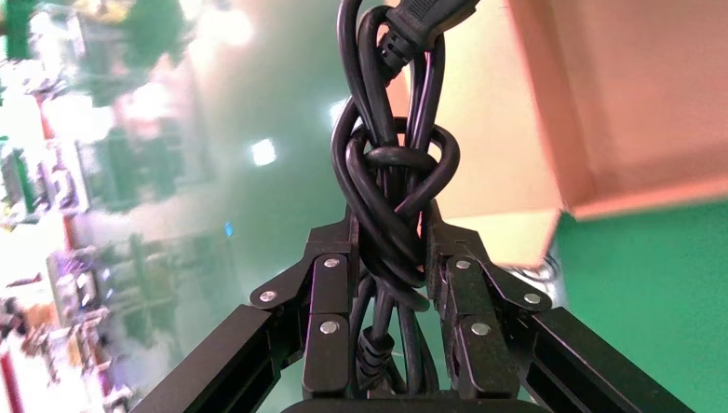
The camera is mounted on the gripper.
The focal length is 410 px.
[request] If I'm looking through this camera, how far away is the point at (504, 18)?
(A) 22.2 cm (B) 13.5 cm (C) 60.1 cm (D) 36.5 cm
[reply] D
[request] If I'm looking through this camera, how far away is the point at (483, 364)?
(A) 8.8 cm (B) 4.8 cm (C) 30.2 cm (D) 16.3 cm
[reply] A
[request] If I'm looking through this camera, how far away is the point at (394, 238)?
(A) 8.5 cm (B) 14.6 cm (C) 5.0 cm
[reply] B
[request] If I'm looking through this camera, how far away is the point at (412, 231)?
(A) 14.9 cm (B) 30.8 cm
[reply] A
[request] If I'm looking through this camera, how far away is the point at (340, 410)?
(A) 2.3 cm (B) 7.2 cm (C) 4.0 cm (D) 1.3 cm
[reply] B
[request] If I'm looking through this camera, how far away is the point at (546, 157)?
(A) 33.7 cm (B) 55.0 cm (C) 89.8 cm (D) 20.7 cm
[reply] A
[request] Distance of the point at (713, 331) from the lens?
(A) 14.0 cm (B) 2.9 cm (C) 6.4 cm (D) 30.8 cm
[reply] D
